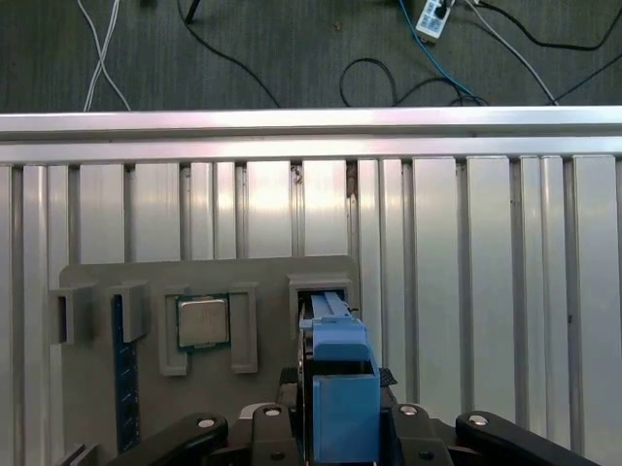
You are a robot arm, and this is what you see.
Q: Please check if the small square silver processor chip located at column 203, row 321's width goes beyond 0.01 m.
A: Yes
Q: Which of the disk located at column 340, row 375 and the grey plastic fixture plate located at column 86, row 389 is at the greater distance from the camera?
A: The grey plastic fixture plate
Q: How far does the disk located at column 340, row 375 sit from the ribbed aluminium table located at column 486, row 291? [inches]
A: 7.8 in
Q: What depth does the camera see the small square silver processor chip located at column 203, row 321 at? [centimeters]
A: 25.6 cm
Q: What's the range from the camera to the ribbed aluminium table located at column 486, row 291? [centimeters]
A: 27.9 cm
